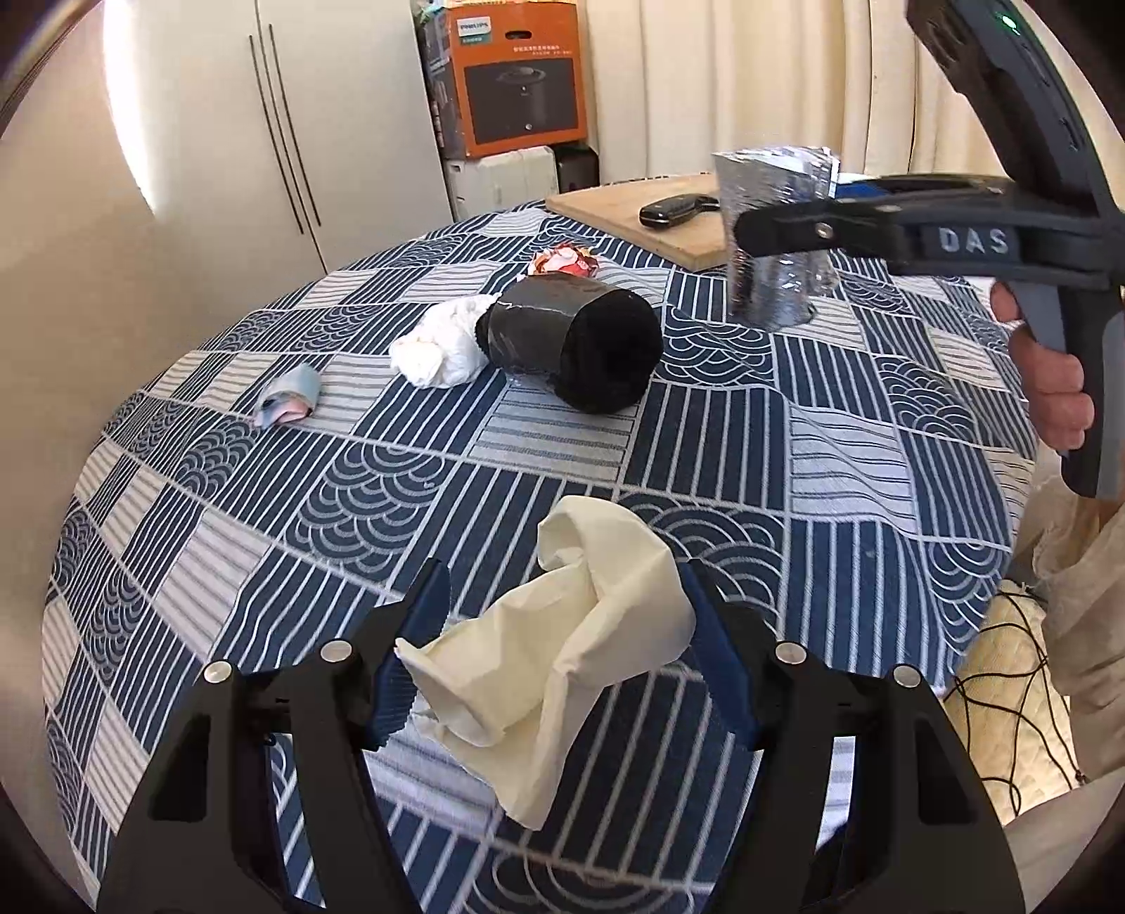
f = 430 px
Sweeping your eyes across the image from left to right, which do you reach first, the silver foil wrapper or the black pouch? The black pouch
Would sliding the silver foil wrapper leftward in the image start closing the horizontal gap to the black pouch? Yes
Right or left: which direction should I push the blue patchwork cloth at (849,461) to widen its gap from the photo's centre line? Right
